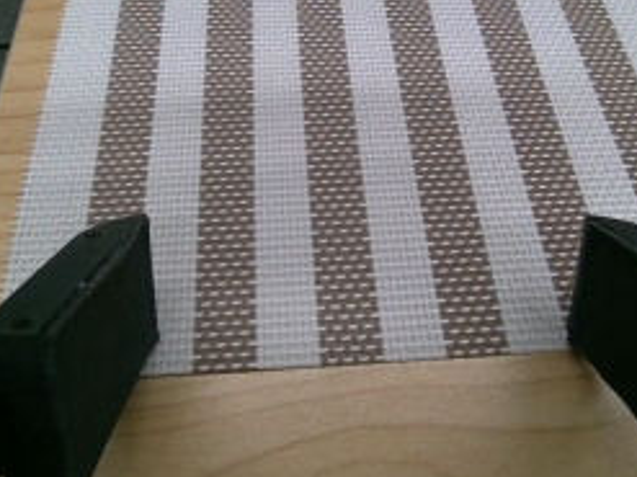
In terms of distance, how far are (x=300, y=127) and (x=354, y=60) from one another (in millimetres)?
24

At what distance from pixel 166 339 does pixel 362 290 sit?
1.47 inches

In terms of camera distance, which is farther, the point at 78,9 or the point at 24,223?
the point at 78,9

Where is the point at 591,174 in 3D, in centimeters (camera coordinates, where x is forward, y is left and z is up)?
(11.9, -5.8, 1.4)

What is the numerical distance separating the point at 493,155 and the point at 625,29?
0.179 feet

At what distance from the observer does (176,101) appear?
127 millimetres

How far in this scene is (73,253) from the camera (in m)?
0.076

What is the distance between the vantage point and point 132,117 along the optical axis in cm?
12.5

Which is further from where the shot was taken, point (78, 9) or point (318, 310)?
point (78, 9)

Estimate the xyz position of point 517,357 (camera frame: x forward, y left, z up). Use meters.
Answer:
(0.101, -0.036, -0.021)

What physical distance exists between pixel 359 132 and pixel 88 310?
74 millimetres

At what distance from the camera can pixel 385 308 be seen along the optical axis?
10.5 centimetres

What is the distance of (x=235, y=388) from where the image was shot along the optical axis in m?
0.099

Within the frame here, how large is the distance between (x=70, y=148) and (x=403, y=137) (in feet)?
0.240

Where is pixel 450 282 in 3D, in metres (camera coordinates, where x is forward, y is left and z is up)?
(0.107, -0.025, -0.008)

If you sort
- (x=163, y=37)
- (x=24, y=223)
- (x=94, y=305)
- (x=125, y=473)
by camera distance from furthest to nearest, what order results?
(x=163, y=37), (x=24, y=223), (x=125, y=473), (x=94, y=305)

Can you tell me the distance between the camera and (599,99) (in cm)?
12.8

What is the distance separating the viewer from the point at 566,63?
13.2 cm

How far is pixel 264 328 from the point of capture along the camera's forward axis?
4.08 inches

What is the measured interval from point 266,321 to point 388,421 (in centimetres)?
2.8

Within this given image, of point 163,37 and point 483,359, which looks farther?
point 163,37

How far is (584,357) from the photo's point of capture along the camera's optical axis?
0.332 ft

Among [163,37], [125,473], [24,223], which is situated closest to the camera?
[125,473]
